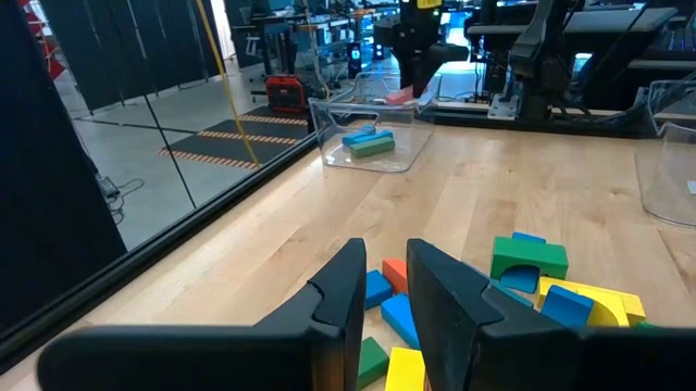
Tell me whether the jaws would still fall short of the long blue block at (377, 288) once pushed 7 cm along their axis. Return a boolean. true
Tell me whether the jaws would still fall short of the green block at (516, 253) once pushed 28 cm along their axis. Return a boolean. false
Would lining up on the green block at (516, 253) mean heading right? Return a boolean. true
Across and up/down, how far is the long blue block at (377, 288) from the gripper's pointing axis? right 1.2 cm, then down 12.1 cm
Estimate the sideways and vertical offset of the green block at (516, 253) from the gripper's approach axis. right 13.5 cm, then down 9.6 cm
